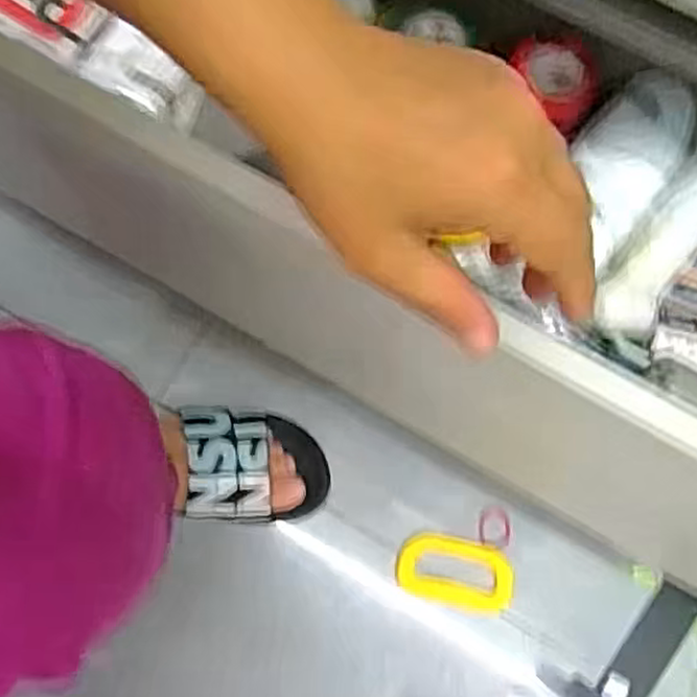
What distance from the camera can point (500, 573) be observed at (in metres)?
0.687

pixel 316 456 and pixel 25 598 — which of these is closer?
pixel 25 598

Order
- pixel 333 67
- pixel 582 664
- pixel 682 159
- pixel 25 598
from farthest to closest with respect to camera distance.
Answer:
pixel 582 664 → pixel 682 159 → pixel 25 598 → pixel 333 67

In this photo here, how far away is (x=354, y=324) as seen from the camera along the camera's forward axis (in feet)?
2.045

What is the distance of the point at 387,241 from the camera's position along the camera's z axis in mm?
248

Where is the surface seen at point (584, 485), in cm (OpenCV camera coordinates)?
(19.6, 11.4, 62.0)

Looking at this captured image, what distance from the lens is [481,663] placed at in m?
0.660

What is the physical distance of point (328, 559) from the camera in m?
0.689

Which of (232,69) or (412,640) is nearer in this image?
(232,69)

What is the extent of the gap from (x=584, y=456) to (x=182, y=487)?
0.337 meters

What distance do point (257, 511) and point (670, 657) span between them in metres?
0.394

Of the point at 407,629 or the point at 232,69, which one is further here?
the point at 407,629

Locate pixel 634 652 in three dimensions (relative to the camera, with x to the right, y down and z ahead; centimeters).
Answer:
(26.2, 27.9, 67.5)

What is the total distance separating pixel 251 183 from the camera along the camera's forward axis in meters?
0.409

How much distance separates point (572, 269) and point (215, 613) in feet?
1.761

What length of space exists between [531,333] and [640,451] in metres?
0.280

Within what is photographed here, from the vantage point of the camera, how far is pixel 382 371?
64.0cm

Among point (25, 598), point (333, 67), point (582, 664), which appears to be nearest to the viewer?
point (333, 67)

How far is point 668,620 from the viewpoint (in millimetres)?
674

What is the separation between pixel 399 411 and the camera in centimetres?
65.1

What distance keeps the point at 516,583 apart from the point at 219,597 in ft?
0.906

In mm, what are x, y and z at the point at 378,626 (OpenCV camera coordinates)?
(28, 255, 671)

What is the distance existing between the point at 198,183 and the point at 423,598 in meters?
0.445
